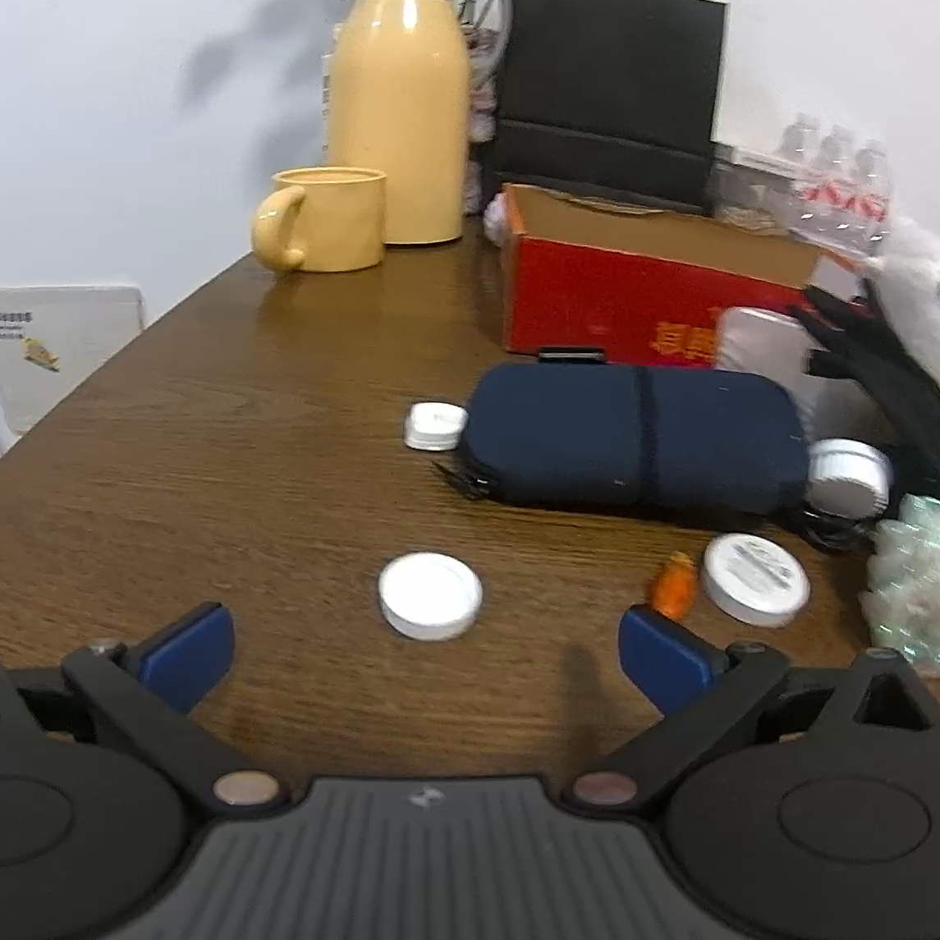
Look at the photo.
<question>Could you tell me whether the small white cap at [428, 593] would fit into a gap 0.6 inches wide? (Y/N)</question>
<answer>N</answer>
